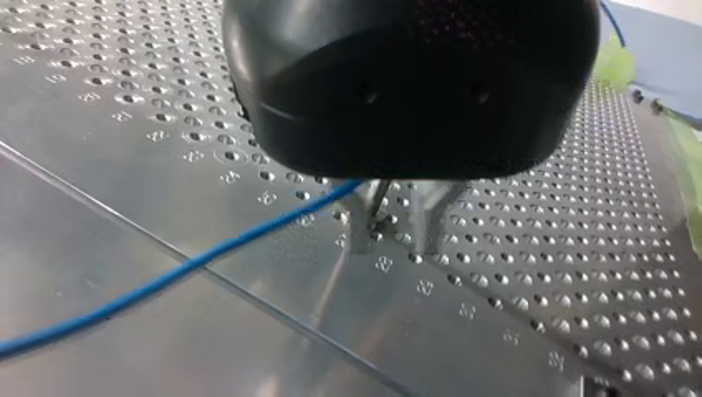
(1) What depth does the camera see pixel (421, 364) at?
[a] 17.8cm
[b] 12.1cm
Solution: a
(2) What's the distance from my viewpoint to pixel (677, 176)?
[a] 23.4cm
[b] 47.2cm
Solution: b
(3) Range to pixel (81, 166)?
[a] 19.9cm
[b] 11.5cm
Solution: a
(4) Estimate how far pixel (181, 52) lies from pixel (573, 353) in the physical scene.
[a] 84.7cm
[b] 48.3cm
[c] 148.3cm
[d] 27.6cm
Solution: d
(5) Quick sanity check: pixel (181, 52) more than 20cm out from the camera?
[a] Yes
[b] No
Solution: a
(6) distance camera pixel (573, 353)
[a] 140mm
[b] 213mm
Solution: b
